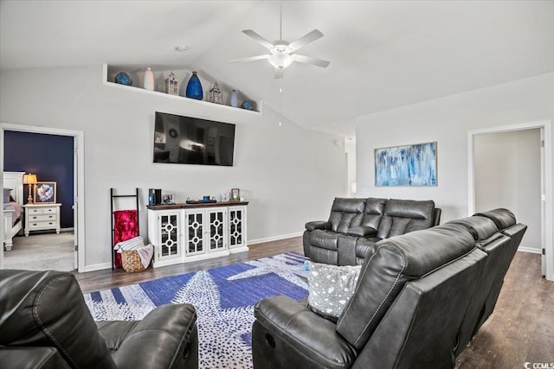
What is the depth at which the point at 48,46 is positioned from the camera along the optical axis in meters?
3.01

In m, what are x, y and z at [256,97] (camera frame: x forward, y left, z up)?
(5.71, 0.42, 1.81)

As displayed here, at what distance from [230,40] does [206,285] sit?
3.40 meters

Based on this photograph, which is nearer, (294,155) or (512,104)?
(512,104)

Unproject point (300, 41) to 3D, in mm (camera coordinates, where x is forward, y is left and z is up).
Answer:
(2656, -229, 1375)

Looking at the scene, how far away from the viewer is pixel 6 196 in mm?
6270

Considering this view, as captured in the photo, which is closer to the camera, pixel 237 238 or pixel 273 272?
pixel 273 272

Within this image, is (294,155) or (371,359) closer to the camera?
(371,359)

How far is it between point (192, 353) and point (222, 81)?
16.4 ft

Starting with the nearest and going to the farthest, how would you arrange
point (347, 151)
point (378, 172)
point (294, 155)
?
point (378, 172) → point (294, 155) → point (347, 151)

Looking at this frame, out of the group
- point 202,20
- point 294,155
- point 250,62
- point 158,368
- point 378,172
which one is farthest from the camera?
point 294,155

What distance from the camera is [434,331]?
1104 mm

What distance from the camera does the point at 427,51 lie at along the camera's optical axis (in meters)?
3.50

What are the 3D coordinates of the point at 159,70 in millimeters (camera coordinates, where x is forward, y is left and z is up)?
(4754, 2021, 1969)

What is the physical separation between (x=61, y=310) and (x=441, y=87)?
4963 mm

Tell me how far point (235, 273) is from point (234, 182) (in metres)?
2.18

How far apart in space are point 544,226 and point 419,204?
152 cm

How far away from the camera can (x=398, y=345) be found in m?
0.95

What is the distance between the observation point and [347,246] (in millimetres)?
3734

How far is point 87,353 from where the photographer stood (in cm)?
68

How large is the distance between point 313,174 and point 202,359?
5.38 meters

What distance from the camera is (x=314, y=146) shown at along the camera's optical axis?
688cm

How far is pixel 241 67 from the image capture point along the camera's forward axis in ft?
15.5
